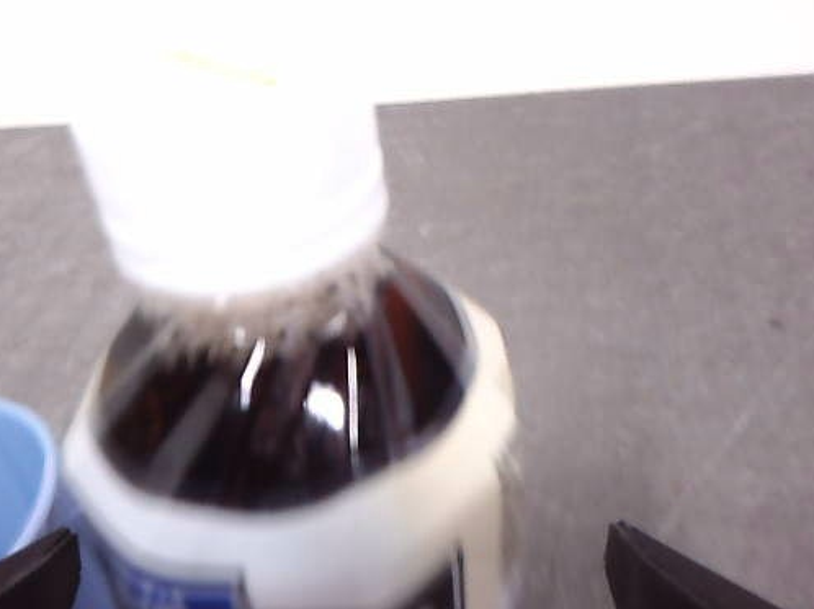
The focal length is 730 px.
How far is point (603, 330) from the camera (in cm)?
35.0
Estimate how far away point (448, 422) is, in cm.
10.1
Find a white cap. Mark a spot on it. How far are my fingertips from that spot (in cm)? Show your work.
Where the fingertips would meet: at (347, 549), depth ≈ 12.3 cm
White cap: at (236, 180), depth ≈ 8.9 cm
Ahead = object depth − fingertip depth = 8.9 − 12.3 = -3.4 cm
Right of the fingertips ≈ -1.4 cm
Down from the fingertips ≈ -5.3 cm
Straight-line distance = √(ahead² + right² + down²) = √((-3.4)² + (-1.4)² + (-5.3)²) = 6.5 cm
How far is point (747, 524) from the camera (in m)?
0.261
